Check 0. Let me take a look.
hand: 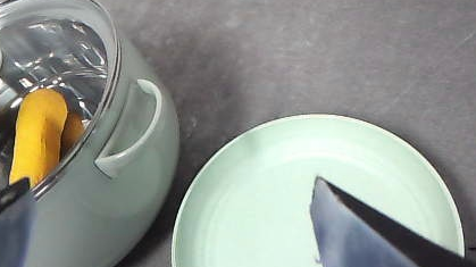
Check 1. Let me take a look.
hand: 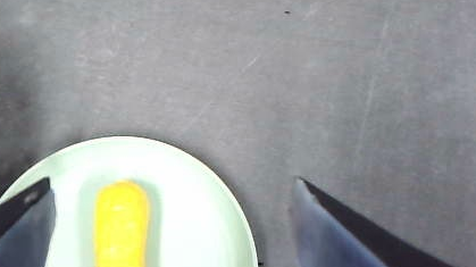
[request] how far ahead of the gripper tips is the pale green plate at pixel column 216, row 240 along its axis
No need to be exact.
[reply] 20 cm
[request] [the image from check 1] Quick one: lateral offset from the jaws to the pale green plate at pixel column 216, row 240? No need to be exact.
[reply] 3 cm to the right
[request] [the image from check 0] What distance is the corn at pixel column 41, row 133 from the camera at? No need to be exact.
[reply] 45 cm
